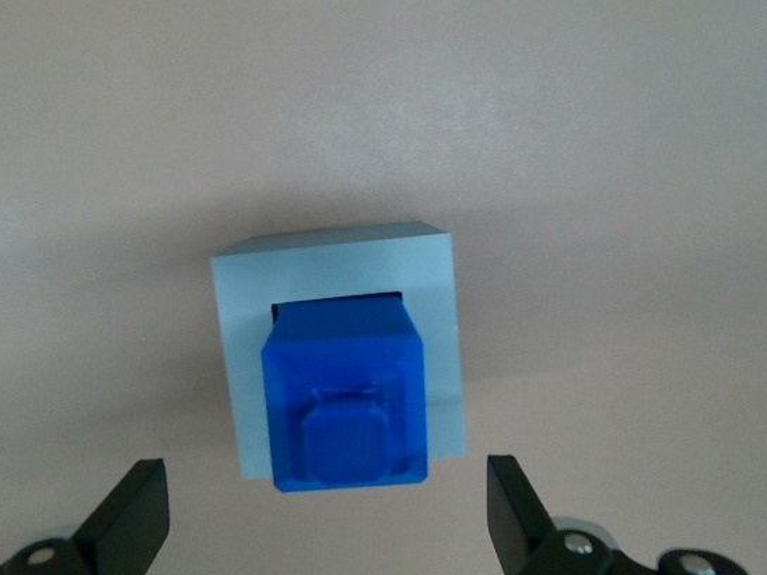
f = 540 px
<question>What's the remaining forward stroke to the pale blue-gray block @ (405, 259) in cm?</question>
<answer>About 6.4 centimetres</answer>
<question>What lateral offset do the fingertips have to make up to be aligned with the pale blue-gray block @ (405, 259) in cm?</question>
<answer>Right by 2.5 centimetres</answer>
